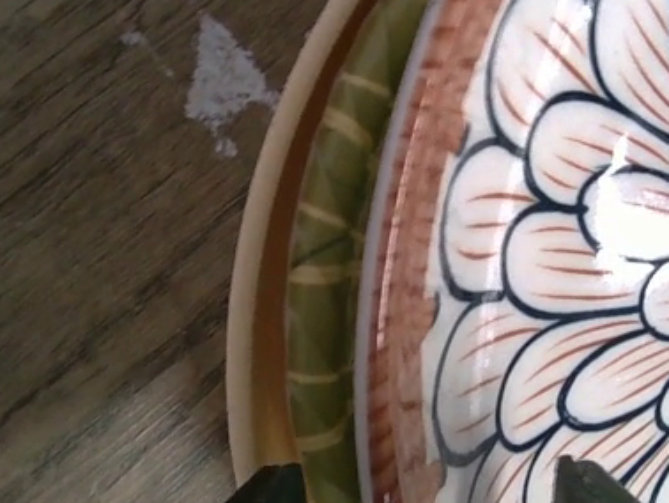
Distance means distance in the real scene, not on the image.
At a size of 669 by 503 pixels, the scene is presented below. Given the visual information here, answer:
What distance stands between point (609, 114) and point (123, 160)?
0.08m

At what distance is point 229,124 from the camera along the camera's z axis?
0.393ft

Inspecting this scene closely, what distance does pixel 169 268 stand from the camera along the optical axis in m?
0.12

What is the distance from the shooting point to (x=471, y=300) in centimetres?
9.2

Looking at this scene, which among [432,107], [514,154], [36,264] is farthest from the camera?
[36,264]

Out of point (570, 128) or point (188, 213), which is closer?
point (570, 128)

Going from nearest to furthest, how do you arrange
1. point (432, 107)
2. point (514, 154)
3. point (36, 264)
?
point (432, 107) < point (514, 154) < point (36, 264)

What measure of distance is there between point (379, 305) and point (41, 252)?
6.6 cm

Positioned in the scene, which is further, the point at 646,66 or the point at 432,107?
the point at 646,66

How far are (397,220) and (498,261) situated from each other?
3.0cm

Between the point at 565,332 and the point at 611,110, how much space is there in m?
0.04

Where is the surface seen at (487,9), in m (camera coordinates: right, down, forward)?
(0.017, -0.027, 0.075)

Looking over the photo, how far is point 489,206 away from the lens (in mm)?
91

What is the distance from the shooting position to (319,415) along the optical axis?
8.9 cm

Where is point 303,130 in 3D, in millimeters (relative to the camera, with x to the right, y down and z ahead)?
(-4, -15, 88)

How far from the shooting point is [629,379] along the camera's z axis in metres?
0.11

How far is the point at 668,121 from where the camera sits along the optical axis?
0.10 metres

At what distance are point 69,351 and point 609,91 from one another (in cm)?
9.4

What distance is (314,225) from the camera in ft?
0.28

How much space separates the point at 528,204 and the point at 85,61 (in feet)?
0.23

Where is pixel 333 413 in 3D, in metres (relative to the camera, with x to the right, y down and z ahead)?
(0.000, 0.021, 0.089)

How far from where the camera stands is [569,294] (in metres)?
0.10
